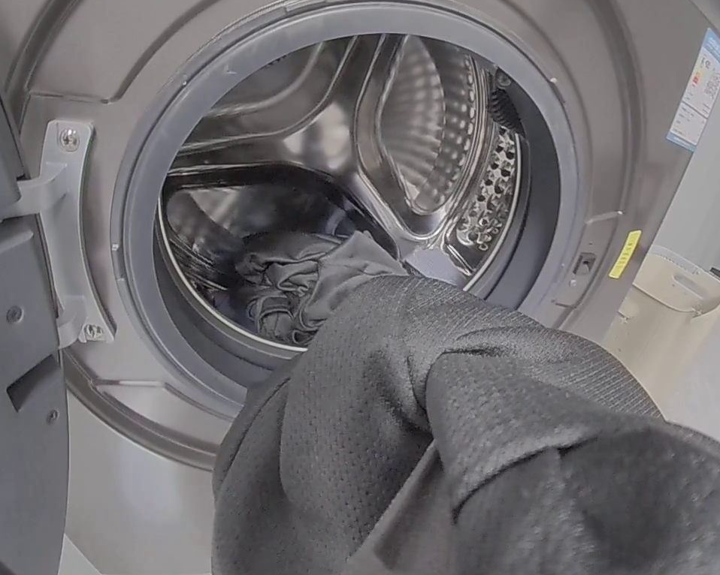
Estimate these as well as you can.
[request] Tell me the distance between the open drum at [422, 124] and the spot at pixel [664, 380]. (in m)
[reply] 0.771 m
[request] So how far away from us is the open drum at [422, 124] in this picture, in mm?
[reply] 522 mm
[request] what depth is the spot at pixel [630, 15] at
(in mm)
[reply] 174 mm
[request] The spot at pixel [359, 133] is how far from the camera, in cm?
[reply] 48.2 cm
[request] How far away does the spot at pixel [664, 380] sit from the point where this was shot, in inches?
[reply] 27.7 in
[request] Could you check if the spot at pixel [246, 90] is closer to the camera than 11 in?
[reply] No
